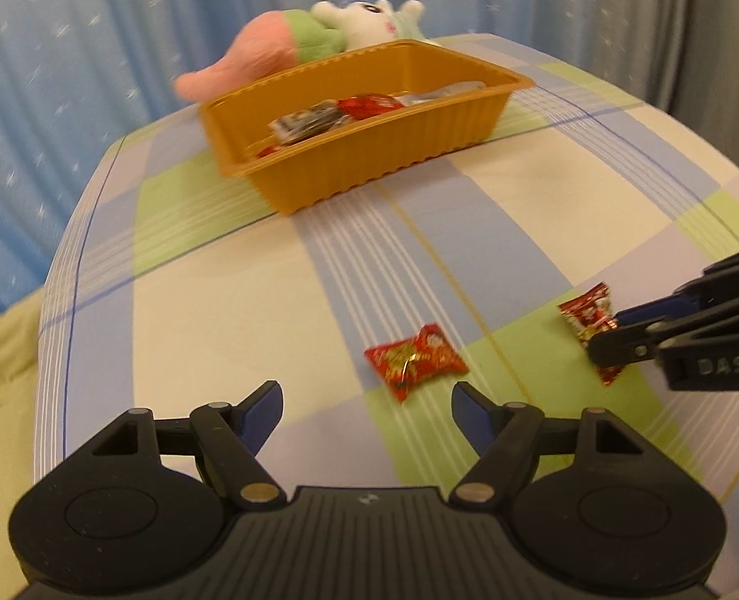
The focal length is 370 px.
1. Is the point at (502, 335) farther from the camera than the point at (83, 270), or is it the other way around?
the point at (83, 270)
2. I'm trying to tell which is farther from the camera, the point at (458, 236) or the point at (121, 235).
the point at (121, 235)
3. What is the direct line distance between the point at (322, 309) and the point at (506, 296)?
approximately 115 millimetres
